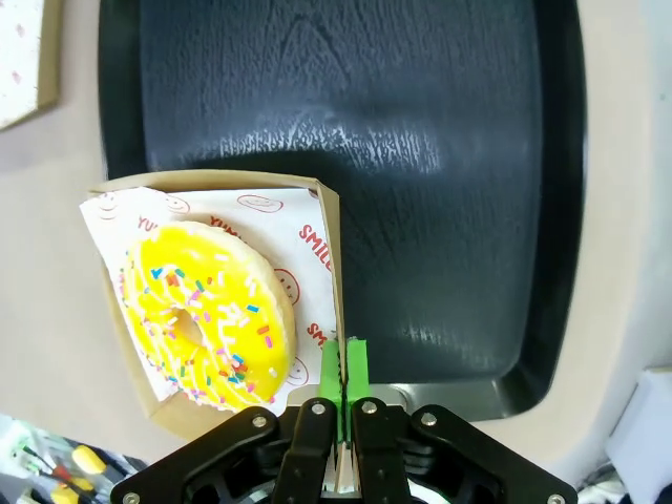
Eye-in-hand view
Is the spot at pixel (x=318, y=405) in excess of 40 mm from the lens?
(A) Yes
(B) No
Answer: A
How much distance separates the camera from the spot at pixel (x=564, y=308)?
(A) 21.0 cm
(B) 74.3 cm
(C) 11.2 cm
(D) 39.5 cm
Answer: A
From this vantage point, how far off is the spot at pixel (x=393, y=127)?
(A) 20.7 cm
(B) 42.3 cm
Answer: A
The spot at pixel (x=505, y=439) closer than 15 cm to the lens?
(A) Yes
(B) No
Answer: B
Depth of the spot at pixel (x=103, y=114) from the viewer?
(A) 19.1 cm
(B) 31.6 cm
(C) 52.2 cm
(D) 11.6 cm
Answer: A
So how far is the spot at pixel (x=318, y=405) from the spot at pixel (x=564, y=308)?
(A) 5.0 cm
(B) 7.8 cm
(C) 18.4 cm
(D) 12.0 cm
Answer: C
